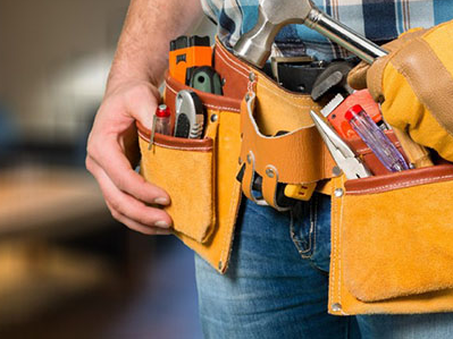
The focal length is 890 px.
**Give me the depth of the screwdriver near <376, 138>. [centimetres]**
about 80.6 cm

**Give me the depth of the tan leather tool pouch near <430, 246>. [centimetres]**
about 76.8 cm

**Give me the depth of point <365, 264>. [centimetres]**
about 78.7 cm

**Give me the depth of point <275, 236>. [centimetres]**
about 91.5 cm

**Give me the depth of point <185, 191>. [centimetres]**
about 97.6 cm

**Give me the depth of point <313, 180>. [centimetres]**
about 85.8 cm

